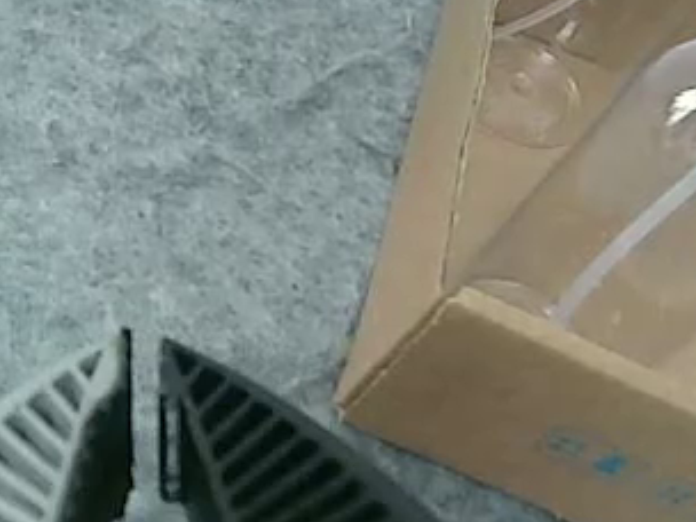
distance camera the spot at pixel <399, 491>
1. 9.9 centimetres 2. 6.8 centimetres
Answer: 1. 9.9 centimetres
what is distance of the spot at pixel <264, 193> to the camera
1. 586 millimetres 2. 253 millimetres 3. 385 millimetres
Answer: 2. 253 millimetres
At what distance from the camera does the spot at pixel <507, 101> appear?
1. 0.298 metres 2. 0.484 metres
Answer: 1. 0.298 metres
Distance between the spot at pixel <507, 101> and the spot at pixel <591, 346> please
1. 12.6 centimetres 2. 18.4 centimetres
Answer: 1. 12.6 centimetres
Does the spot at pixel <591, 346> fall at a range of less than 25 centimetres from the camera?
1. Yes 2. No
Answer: 1. Yes
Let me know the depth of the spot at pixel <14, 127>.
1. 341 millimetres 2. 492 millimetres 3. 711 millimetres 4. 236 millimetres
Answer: 4. 236 millimetres
